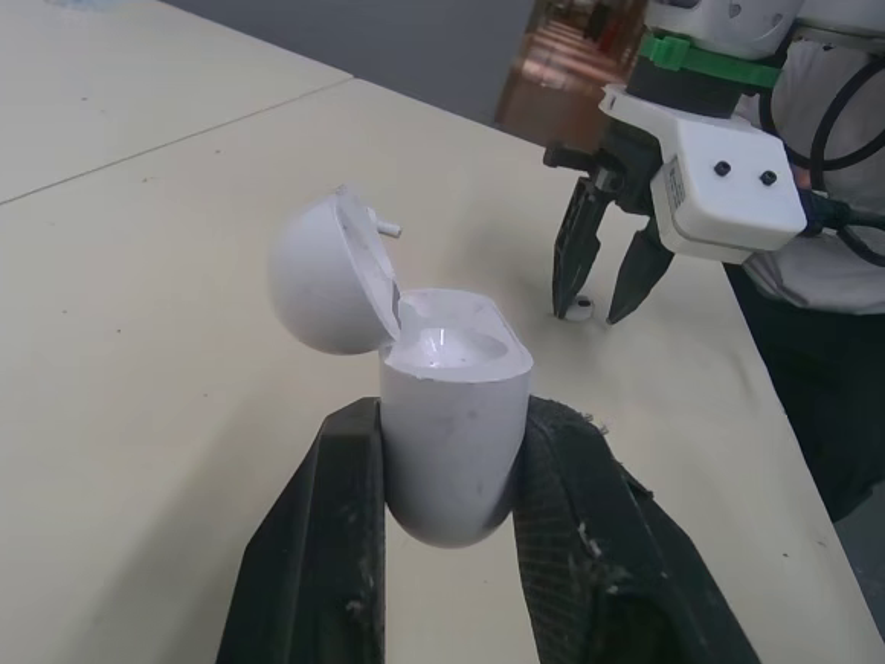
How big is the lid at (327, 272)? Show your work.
Real span ≈ 2.0 cm
Edge pixels: (305, 210), (357, 353)
Apparent span = √((357 − 305)² + (353 − 210)²) = 152 px
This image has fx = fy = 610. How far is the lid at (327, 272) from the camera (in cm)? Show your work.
Depth = focal length × real span / apparent span = 610 × 2.0 / 152 = 8.0 cm
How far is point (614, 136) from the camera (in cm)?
26.9
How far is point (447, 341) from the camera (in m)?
0.081
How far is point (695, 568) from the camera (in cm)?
6.3
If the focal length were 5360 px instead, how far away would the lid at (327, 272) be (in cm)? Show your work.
Depth = focal length × real span / apparent span = 5360 × 2.0 / 152 = 70.5 cm
